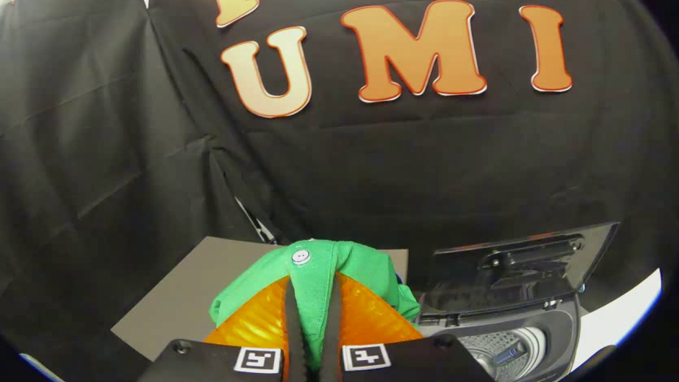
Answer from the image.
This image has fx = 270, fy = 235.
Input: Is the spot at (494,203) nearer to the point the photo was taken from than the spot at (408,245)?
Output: yes
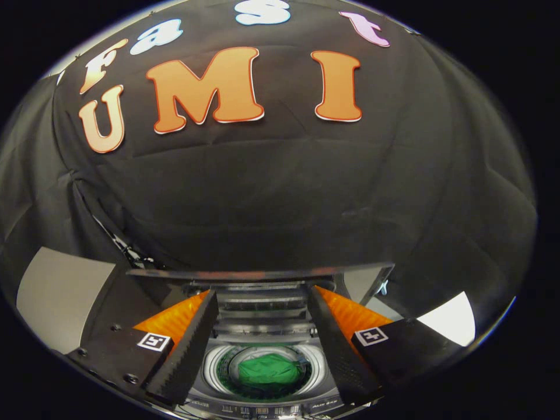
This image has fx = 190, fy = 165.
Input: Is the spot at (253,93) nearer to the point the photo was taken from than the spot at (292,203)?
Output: yes
